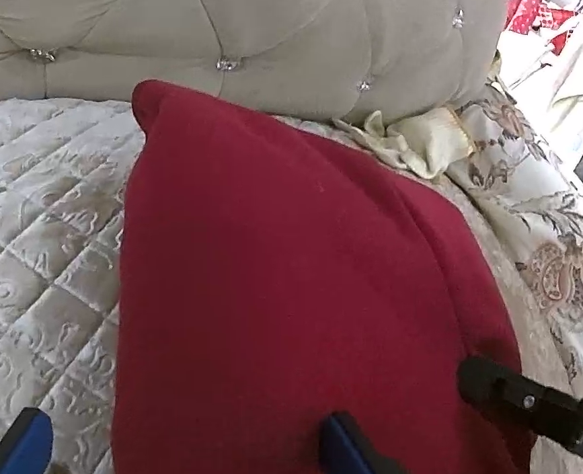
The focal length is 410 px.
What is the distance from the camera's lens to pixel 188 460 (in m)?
0.096

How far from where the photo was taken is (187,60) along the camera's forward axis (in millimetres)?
323

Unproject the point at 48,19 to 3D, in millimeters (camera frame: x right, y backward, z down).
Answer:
(-166, -240, -175)

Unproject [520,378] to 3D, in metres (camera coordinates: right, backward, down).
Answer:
(0.109, -0.160, 0.057)

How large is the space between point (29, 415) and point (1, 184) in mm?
169

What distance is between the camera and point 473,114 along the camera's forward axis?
544 millimetres

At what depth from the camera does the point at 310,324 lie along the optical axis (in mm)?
135

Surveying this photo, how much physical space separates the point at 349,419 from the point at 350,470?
18 millimetres

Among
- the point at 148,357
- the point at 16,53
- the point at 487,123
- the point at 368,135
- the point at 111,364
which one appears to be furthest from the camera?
the point at 487,123

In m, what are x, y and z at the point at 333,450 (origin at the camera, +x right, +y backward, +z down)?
(0.014, -0.104, 0.058)

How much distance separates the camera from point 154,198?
5.67 inches

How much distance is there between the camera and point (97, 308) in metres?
0.172

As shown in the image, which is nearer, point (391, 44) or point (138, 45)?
point (138, 45)

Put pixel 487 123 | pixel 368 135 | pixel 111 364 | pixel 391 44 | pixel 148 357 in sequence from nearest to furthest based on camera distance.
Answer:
1. pixel 148 357
2. pixel 111 364
3. pixel 391 44
4. pixel 368 135
5. pixel 487 123

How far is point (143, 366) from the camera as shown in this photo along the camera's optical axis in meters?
0.110

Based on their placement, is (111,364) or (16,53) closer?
(111,364)

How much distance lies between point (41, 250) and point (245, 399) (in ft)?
0.452

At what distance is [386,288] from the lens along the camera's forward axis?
0.561 ft

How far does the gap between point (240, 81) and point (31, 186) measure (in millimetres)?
223

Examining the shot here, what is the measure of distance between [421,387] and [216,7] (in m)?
0.303

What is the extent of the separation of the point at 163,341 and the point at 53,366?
7.0 cm

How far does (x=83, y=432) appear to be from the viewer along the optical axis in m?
0.132

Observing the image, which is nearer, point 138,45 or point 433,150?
point 138,45
